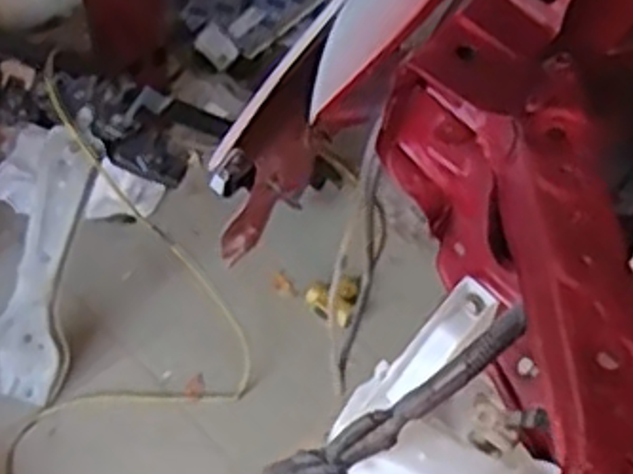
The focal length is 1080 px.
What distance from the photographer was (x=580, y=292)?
546 millimetres

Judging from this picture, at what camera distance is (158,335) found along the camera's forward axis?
1705 mm

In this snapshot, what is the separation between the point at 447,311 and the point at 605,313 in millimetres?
212

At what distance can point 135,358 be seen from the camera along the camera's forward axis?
1.67 meters

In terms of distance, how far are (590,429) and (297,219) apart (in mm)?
1323

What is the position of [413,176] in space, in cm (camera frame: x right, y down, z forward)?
(6.4, -4.0, 73.3)

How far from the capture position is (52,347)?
1.58 m

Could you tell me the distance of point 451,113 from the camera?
2.163 ft

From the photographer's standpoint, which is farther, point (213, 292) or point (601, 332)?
point (213, 292)

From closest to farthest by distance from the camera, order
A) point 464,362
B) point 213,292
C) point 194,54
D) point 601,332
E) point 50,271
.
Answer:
point 601,332 < point 464,362 < point 50,271 < point 213,292 < point 194,54

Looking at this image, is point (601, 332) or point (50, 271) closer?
point (601, 332)

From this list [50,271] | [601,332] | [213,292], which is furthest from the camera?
[213,292]

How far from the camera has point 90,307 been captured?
67.74 inches

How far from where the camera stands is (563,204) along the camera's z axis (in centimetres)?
57.6

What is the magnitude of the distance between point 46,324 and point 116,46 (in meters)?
0.48

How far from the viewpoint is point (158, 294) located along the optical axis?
5.712 ft

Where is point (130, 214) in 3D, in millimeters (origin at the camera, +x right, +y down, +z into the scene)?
(-314, -39, 1817)

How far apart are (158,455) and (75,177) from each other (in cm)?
42.8

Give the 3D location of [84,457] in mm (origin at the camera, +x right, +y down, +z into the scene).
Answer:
(-345, 328, 1575)

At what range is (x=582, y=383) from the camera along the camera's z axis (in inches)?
20.14

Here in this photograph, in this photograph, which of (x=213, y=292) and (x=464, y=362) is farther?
(x=213, y=292)

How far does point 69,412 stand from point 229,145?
3.477 ft

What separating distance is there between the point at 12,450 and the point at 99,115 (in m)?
0.52
